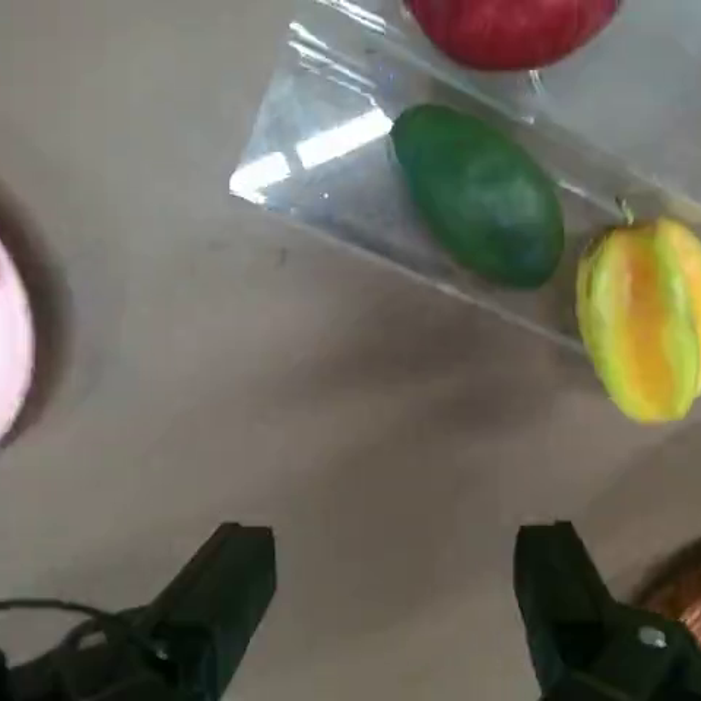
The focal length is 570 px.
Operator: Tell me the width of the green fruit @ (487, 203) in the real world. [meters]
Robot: 0.053 m.
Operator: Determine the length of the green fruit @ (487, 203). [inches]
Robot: 3.8 in.
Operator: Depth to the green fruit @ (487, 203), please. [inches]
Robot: 9.3 in.
